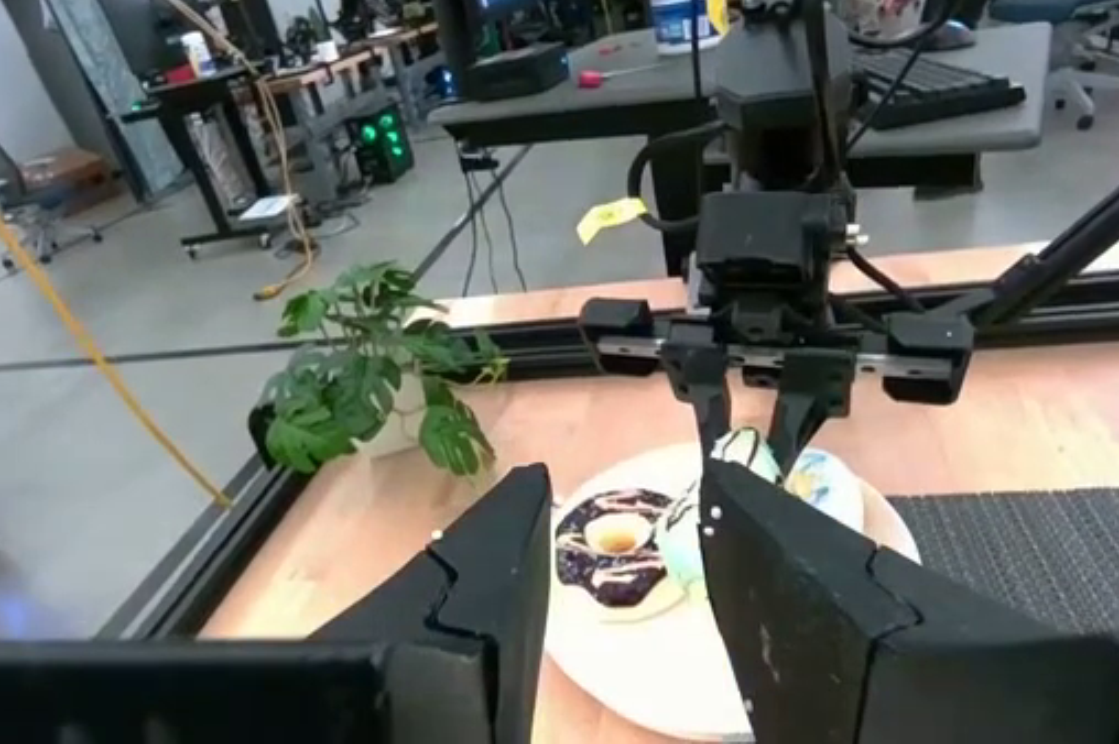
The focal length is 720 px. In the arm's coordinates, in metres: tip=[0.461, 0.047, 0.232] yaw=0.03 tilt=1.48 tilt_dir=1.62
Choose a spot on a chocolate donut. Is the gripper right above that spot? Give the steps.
Chocolate donut: pixel (622, 577)
Going straight down, the gripper lands: below the image
Error right in the image: about -0.011 m
Error up in the image: about 0.185 m
Image right, in the arm's axes = (cos(yaw), sin(yaw)) = (cos(0.03), sin(0.03)) = (1.000, 0.030)
Image up, in the arm's axes = (-sin(yaw), cos(yaw)) = (-0.030, 1.000)
Move = error right * image right + error up * image up = -0.011 * (1.000, 0.030) + 0.185 * (-0.030, 1.000) = (-0.017, 0.185) m
Goal = tip + move = (0.461, 0.047) + (-0.017, 0.185) = (0.444, 0.232) m
Distance to move = sqrt((-0.017)^2 + 0.185^2) = 0.186 m
Lined up (within 0.02 m)? 0.186 >= 0.02, so no
